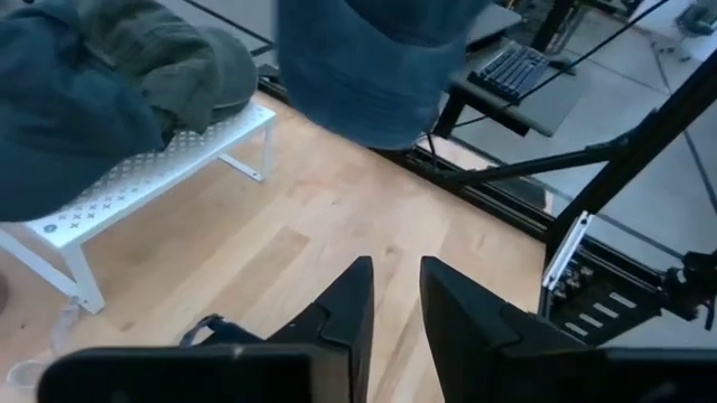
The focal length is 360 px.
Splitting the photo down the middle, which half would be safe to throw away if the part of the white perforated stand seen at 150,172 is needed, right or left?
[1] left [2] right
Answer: 2
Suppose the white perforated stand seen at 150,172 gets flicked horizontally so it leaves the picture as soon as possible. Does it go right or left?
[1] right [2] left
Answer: 2
